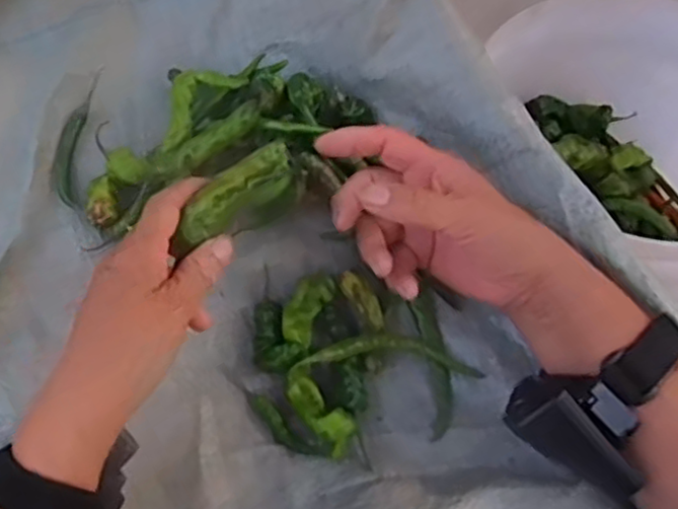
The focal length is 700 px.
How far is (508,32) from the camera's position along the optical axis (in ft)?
2.138

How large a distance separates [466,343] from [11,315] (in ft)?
1.000

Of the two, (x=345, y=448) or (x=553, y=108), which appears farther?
(x=553, y=108)

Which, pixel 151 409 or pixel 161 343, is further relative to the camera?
pixel 151 409

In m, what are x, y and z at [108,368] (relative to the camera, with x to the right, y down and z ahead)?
(-0.112, 0.056, 0.329)

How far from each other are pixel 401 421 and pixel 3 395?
0.851 ft

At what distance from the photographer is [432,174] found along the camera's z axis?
421 mm

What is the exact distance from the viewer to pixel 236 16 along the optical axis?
1.730ft

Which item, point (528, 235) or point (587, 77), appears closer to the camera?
point (528, 235)

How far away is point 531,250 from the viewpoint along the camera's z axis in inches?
16.22

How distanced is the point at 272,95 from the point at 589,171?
1.088 ft

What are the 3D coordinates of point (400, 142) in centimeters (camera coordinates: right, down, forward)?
(3.5, -6.8, 42.8)

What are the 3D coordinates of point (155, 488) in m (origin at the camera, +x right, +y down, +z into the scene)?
(-0.112, 0.141, 0.418)

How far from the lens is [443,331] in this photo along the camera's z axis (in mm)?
483

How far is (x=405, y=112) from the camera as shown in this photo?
0.499 meters

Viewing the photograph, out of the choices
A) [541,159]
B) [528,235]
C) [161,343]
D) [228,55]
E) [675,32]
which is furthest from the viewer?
[675,32]

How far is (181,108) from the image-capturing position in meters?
0.461

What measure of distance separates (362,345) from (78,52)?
31.6 centimetres

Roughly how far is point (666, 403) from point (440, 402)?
12.3cm

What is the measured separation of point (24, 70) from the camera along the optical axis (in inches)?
19.59

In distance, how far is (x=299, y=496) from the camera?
0.419 meters

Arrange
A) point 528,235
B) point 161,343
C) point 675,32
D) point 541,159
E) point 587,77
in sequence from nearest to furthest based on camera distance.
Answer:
point 161,343 < point 528,235 < point 541,159 < point 675,32 < point 587,77

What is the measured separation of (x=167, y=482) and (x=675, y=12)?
1.838ft
